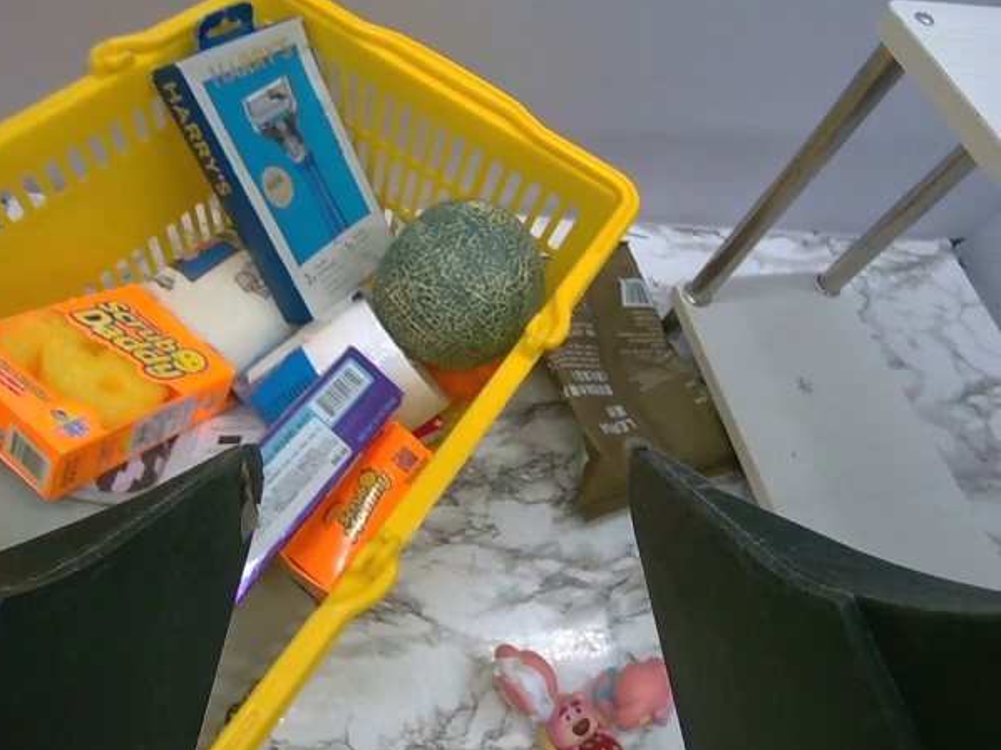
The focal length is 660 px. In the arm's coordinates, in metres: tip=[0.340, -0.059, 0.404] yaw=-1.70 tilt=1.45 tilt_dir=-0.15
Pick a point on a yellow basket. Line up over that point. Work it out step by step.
Yellow basket: at (91, 184)
Going straight down, the gripper lands at: (350, 688)
Offset right in the picture: about -0.202 m
Offset up in the picture: about 0.265 m
Picture right, in the arm's axes = (cos(yaw), sin(yaw)) = (cos(-1.70), sin(-1.70)) = (-0.129, -0.992)
Picture up, in the arm's axes = (-sin(yaw), cos(yaw)) = (0.992, -0.129)
Move = offset right * picture right + offset up * picture up = -0.202 * (-0.129, -0.992) + 0.265 * (0.992, -0.129) = (0.289, 0.166) m
Target = tip + move = (0.340, -0.059) + (0.289, 0.166) = (0.629, 0.107) m
Length of the move = sqrt(0.289^2 + 0.166^2) = 0.333 m
Lined up before moving (within 0.02 m)? 0.333 >= 0.02, so no
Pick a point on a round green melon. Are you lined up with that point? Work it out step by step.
Round green melon: at (459, 278)
Going straight down, the gripper lands at: (350, 688)
Offset right in the picture: about 0.036 m
Offset up in the picture: about 0.211 m
Picture right, in the arm's axes = (cos(yaw), sin(yaw)) = (cos(-1.70), sin(-1.70)) = (-0.129, -0.992)
Picture up, in the arm's axes = (-sin(yaw), cos(yaw)) = (0.992, -0.129)
Move = offset right * picture right + offset up * picture up = 0.036 * (-0.129, -0.992) + 0.211 * (0.992, -0.129) = (0.205, -0.063) m
Target = tip + move = (0.340, -0.059) + (0.205, -0.063) = (0.545, -0.122) m
Length of the move = sqrt(0.205^2 + (-0.063)^2) = 0.214 m
Lined up (within 0.02 m)? 0.214 >= 0.02, so no
